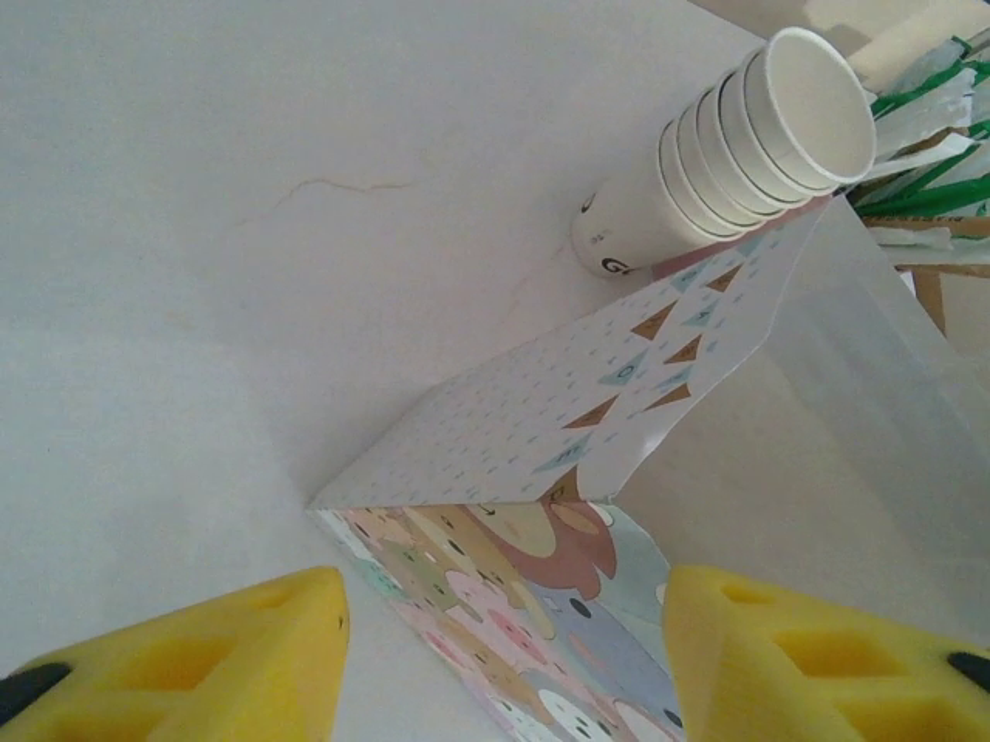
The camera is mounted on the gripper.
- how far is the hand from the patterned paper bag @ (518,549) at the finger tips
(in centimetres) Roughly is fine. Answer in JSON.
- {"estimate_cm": 5}
